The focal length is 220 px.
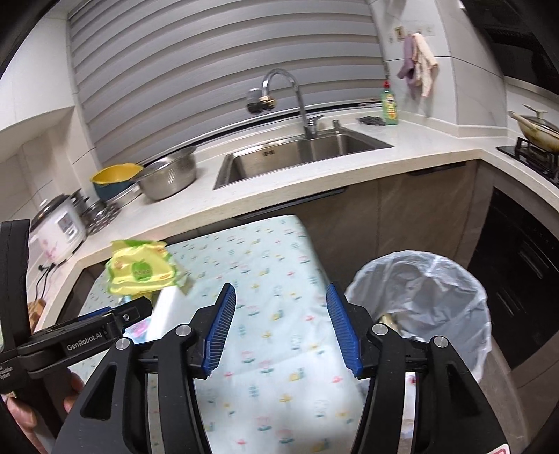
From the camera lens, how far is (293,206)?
0.54 metres

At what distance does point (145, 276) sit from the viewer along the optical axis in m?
0.34

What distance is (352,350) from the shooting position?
0.07 meters

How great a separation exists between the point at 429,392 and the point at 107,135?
1.37 m

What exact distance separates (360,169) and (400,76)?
680mm

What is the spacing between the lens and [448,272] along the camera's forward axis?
280 millimetres

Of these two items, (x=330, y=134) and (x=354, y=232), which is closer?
(x=354, y=232)

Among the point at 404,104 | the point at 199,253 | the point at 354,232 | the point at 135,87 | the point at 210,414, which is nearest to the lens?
the point at 210,414

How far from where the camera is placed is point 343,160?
55.2 centimetres

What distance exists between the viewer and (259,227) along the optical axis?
49.9 centimetres

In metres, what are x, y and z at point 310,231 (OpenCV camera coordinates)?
(0.081, -0.009, 0.594)

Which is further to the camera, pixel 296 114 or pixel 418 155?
pixel 296 114

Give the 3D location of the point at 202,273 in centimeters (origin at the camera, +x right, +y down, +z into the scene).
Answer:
(-15.7, 7.8, 41.3)

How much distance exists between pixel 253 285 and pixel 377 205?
43.0 centimetres

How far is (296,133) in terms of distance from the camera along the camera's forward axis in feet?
3.12

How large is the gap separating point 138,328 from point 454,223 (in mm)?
1046

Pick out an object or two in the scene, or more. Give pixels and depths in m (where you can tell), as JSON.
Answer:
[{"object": "wok", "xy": [535, 130]}, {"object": "packet", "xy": [140, 271], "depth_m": 0.339}, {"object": "lined trash bin", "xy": [423, 297], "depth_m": 0.343}, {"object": "cloth", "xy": [266, 265], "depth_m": 0.390}, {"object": "sink", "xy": [297, 153], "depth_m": 0.922}]

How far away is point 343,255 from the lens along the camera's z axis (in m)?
0.67
